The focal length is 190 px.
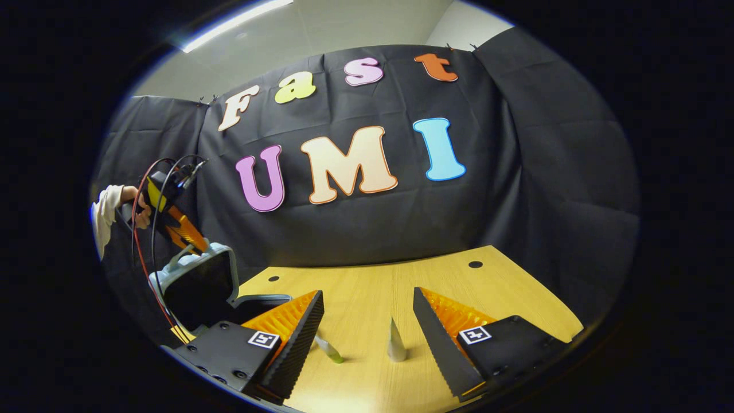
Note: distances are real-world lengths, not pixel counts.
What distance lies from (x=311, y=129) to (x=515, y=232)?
3.569 ft

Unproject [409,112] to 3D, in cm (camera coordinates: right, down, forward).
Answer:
(18.1, -48.2, 65.6)

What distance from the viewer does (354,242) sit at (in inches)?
29.37

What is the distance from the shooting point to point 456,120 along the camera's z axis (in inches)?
24.81

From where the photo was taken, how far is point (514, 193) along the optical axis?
0.641 meters

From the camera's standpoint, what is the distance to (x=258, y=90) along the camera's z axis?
2.213ft

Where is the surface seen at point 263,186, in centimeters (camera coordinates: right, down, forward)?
(-47.0, -13.8, 72.9)

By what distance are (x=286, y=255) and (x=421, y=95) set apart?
1050 mm

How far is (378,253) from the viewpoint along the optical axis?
747mm

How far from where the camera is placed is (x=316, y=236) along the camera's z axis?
754 mm

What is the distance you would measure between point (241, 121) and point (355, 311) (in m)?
1.137

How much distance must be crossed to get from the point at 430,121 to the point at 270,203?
2.609 ft

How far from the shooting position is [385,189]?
0.701 m

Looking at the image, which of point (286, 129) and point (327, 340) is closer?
point (327, 340)

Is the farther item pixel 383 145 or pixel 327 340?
pixel 383 145

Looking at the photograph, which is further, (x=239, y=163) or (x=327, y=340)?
(x=239, y=163)

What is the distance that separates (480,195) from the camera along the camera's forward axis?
664 millimetres

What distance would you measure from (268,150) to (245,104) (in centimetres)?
46.5

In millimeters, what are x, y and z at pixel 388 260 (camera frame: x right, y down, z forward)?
(91, 227, 751)

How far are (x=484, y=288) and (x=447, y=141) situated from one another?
634 mm

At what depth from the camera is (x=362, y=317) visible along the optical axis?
0.434 metres
